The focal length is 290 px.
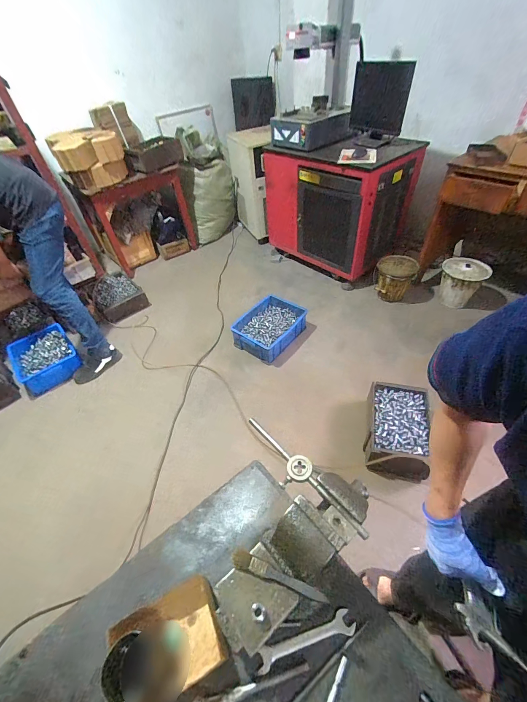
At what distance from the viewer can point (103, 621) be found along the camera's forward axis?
53.5 centimetres

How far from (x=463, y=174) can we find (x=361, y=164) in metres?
0.516

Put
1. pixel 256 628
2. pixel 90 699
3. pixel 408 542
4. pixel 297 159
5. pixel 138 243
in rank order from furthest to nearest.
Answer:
pixel 138 243 → pixel 297 159 → pixel 408 542 → pixel 90 699 → pixel 256 628

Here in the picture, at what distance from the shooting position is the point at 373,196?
177.6cm

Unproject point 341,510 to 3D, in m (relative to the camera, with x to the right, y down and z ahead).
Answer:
(0.131, 0.267, 0.488)

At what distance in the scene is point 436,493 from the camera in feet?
1.533

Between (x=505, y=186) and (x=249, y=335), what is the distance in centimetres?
148.1

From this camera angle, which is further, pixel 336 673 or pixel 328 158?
pixel 328 158

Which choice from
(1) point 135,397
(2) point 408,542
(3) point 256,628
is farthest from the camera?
(1) point 135,397

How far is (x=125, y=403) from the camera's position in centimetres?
170.0

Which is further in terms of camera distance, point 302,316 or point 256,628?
point 302,316

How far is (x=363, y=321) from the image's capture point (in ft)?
6.168

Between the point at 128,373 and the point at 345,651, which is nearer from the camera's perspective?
the point at 345,651

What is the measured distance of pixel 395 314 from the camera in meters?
1.952

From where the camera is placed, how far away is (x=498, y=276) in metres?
2.089

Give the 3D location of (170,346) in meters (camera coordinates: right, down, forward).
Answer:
(-0.619, -0.027, 1.932)

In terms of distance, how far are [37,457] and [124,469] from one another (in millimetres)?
521

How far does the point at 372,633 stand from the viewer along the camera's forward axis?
485mm

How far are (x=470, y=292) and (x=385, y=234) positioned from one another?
3.073 feet

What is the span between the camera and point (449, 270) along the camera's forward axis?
5.939 feet

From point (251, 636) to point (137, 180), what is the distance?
8.533ft

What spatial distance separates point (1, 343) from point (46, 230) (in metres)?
1.001

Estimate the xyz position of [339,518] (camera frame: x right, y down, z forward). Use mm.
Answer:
(125, 277, 480)
